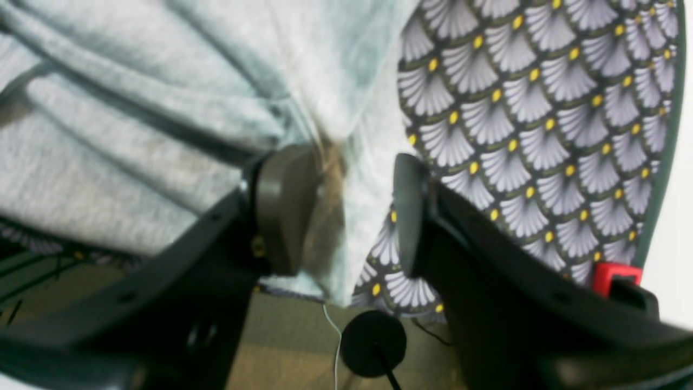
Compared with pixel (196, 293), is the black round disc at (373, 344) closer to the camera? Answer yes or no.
No

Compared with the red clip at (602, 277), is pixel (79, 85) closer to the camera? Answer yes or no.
Yes

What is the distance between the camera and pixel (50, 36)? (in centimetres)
About 10.9 centimetres.

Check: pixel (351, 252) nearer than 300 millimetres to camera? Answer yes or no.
Yes

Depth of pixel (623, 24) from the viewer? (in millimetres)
Around 166 millimetres.

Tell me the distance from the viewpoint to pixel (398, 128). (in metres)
About 0.146 metres from the camera.

